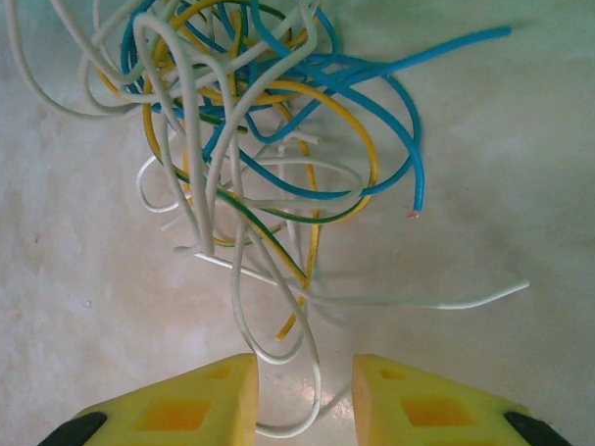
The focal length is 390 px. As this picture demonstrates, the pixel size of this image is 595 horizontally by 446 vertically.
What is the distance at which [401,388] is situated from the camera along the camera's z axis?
7.2 centimetres

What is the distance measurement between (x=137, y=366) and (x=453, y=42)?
15.6 cm

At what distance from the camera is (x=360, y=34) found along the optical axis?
0.112m

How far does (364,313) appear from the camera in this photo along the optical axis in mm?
105

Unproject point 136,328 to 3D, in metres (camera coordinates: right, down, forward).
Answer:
(-0.065, 0.043, 0.155)

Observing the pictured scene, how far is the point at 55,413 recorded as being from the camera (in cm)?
18.2

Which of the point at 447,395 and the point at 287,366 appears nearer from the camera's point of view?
the point at 447,395

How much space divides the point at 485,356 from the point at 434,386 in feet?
0.080

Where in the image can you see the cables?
(245, 116)

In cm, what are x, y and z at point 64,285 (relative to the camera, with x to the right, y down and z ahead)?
(-11.2, 3.0, 18.5)

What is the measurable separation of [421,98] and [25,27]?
0.240 metres

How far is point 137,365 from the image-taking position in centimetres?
15.3

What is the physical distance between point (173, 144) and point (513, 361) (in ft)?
0.431

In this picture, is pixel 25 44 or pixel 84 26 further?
pixel 25 44

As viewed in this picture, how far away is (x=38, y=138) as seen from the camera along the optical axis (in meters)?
0.208

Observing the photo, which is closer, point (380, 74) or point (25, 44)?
point (380, 74)

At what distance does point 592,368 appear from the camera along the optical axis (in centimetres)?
7.8

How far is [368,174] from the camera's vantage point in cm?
10.7
